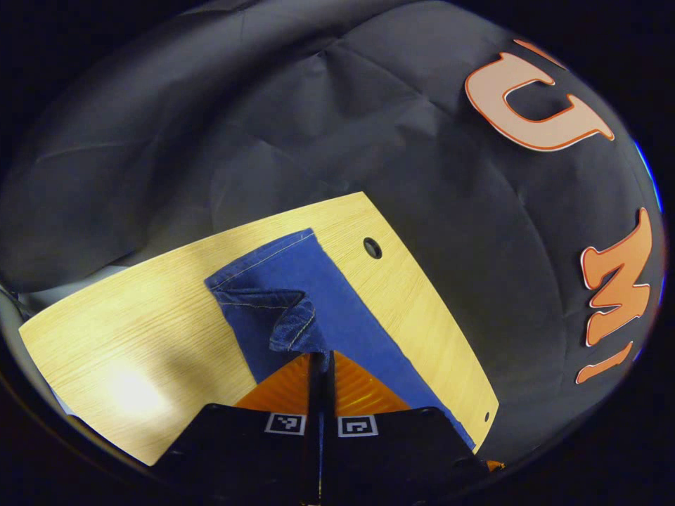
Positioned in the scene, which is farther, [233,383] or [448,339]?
[448,339]

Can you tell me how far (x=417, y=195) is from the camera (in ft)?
1.72

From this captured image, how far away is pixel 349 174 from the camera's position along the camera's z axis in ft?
1.93

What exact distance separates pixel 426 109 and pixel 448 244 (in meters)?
0.39

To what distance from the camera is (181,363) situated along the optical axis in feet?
0.53

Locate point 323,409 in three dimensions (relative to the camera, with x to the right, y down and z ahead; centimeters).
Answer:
(-0.5, 7.2, 7.0)

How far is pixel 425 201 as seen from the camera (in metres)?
0.52

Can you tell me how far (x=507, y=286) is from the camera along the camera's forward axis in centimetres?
47.4

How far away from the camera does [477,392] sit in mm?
523

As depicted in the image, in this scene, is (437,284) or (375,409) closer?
(375,409)

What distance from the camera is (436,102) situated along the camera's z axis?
1.180 ft

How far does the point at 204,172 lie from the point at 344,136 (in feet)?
1.38

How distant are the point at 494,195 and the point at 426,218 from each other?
0.19 meters

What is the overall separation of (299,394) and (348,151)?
59.9 centimetres

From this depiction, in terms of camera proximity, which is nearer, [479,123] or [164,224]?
[479,123]

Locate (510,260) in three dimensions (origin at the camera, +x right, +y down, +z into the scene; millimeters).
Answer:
(435, 18, 441)

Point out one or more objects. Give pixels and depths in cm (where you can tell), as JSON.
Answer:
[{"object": "jeans", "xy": [328, 303], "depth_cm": 33.6}, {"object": "wooden table", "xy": [158, 337], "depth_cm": 16.0}, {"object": "cuff", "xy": [291, 325]}]

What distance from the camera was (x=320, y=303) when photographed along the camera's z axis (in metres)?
0.33
